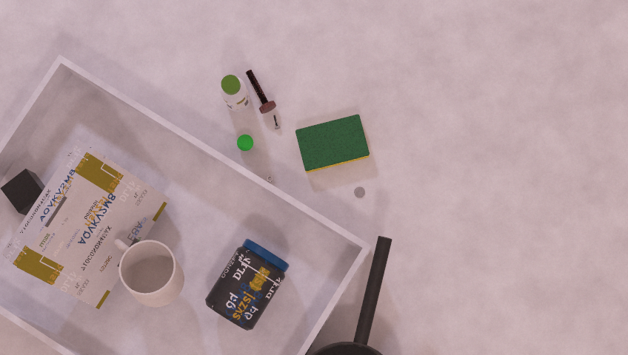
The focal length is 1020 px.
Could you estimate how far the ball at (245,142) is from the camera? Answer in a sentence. Its depth is about 1.69m.
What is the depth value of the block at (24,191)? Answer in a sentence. It's about 1.66m away.
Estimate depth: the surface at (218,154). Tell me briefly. 1.64m, roughly.
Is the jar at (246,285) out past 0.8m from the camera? yes
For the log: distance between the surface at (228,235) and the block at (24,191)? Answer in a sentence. I'd say 0.34m.
